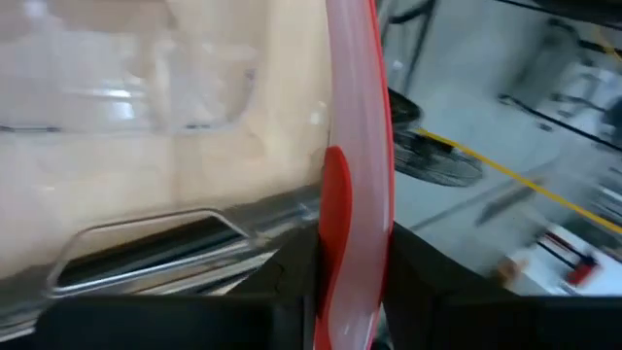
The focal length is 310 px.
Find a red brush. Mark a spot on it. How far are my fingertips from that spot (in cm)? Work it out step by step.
Where the fingertips would meet: at (343, 230), depth ≈ 10.9 cm
Red brush: at (352, 165), depth ≈ 7.9 cm
Forward = object depth − fingertip depth = 7.9 − 10.9 = -3.0 cm
Right of the fingertips ≈ -0.1 cm
Down from the fingertips ≈ -2.1 cm
Straight-line distance = √(forward² + right² + down²) = √((-3.0)² + (-0.1)² + (-2.1)²) = 3.7 cm
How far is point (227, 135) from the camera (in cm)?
22.4
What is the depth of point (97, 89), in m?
0.17
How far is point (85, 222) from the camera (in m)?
0.20
